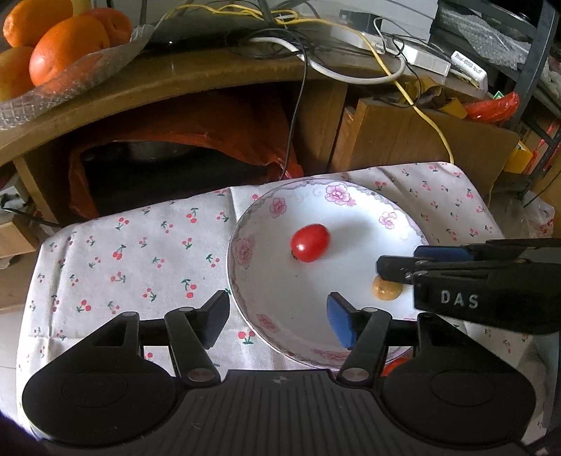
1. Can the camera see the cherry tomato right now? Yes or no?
Yes.
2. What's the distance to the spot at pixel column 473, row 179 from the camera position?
Approx. 39.9 centimetres.
